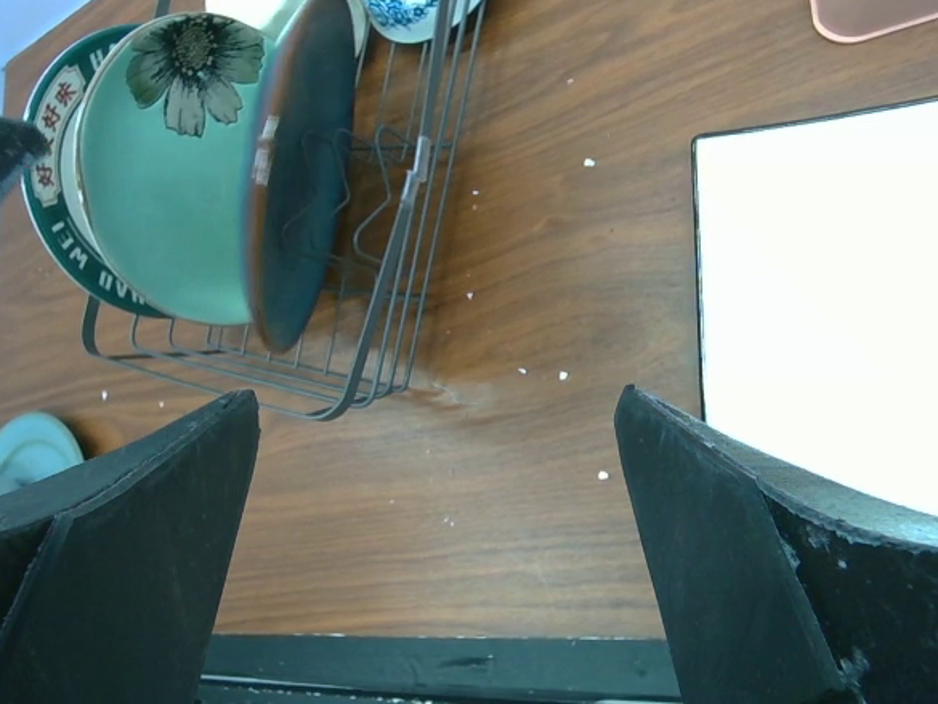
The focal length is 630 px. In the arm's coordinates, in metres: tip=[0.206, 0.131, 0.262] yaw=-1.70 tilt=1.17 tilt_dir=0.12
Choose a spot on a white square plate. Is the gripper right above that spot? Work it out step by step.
White square plate: at (829, 287)
Where the gripper would land: (660, 445)
Error right in the image: about 0.092 m
Error up in the image: about 0.070 m
Image right, in the arm's axes = (cos(yaw), sin(yaw)) = (cos(-1.70), sin(-1.70)) = (-0.129, -0.992)
Image up, in the arm's axes = (-sin(yaw), cos(yaw)) = (0.992, -0.129)
Move = error right * image right + error up * image up = 0.092 * (-0.129, -0.992) + 0.070 * (0.992, -0.129) = (0.058, -0.100) m
New position = tip + move = (0.206, 0.131) + (0.058, -0.100) = (0.264, 0.031) m
Length of the move = sqrt(0.058^2 + (-0.100)^2) = 0.116 m
Lined up (within 0.02 m)? 0.116 >= 0.02, so no
